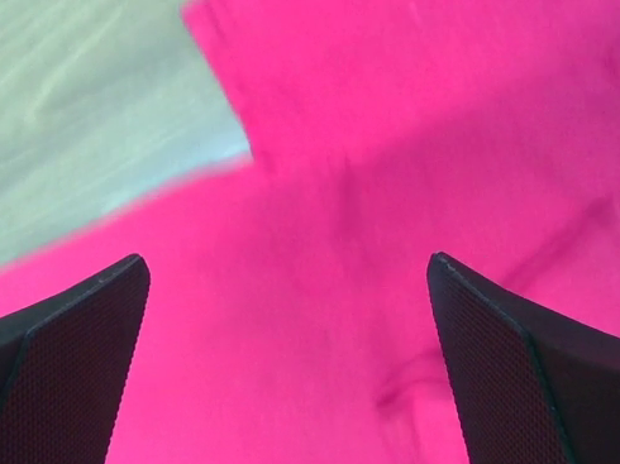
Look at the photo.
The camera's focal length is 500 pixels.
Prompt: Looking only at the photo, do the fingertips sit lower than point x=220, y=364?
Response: No.

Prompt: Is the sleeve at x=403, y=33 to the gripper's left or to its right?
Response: It's right for the sleeve at x=403, y=33.

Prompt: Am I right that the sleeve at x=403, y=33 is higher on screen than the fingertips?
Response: Yes.

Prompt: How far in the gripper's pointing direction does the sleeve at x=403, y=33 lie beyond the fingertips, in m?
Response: About 0.147 metres, forward only.

